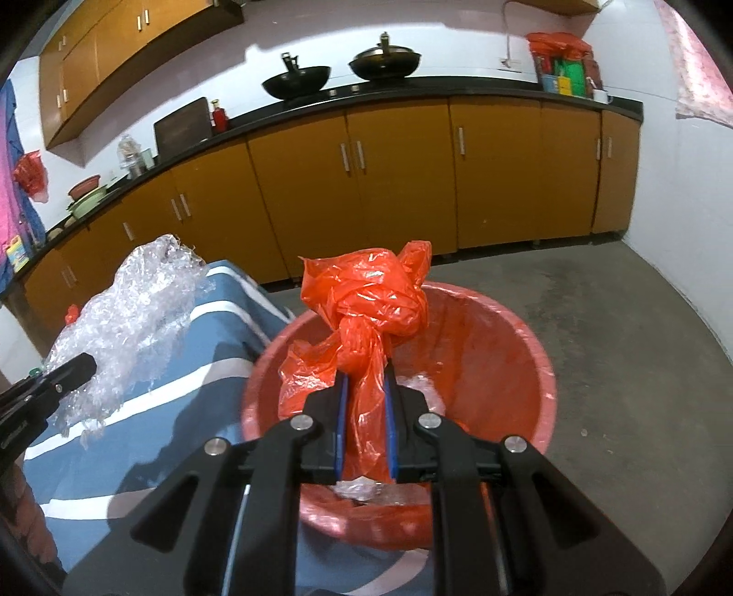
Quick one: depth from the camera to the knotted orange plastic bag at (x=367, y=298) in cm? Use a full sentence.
The depth of the knotted orange plastic bag at (x=367, y=298) is 12.2 centimetres.
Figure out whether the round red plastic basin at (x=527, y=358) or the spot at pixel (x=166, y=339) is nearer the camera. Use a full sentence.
Looking at the spot at pixel (x=166, y=339) and the round red plastic basin at (x=527, y=358), what sits nearer the lens is the spot at pixel (x=166, y=339).
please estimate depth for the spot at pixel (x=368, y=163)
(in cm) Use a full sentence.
From the look of it, the spot at pixel (x=368, y=163) is 94.9 centimetres from the camera.
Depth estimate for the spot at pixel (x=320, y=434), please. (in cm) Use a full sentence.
The spot at pixel (x=320, y=434) sits 7.4 centimetres from the camera.
